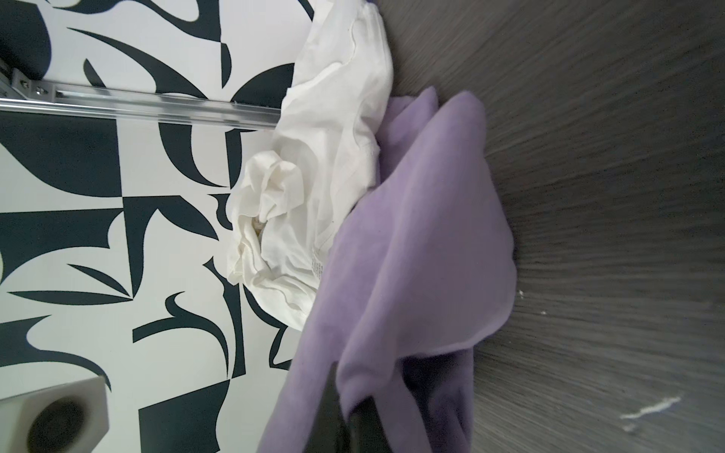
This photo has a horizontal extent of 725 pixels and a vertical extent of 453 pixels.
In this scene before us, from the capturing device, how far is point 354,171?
0.190m

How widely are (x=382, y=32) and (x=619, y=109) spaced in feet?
0.572

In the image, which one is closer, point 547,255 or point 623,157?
point 623,157

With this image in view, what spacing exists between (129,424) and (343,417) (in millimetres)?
543

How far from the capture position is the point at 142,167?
45.0cm

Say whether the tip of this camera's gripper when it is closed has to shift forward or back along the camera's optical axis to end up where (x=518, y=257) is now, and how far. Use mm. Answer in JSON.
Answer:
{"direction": "forward", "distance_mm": 44}

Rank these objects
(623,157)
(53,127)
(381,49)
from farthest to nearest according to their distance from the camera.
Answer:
(53,127) → (381,49) → (623,157)

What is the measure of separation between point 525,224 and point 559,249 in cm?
1.9

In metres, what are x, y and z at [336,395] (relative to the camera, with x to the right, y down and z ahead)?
(-0.003, 0.043, 0.071)

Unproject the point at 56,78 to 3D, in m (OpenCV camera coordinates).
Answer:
(-0.434, -0.214, 0.381)

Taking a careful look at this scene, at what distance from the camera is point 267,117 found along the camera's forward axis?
530 millimetres

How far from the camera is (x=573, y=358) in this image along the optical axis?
0.394 ft

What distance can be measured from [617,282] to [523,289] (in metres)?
0.038

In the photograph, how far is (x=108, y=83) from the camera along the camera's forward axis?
0.407m

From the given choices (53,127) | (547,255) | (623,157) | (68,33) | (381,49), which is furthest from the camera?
(53,127)

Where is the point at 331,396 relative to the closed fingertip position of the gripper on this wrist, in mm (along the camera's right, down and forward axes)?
(-3, -7, -24)

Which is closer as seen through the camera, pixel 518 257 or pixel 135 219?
pixel 518 257

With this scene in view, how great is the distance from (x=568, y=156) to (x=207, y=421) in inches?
23.45

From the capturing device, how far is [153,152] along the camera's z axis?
460mm

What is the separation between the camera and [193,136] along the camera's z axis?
49.1 centimetres

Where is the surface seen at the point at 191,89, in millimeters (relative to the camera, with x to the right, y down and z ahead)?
(-273, -232, 448)

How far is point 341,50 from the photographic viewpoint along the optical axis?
245mm

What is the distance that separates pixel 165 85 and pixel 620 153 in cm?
56.5

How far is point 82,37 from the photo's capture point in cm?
32.8

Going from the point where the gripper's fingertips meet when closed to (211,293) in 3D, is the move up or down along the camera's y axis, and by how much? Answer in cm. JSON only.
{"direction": "down", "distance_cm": 6.2}

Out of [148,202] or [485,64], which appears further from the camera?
[148,202]

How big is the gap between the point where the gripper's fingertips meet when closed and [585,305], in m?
0.112
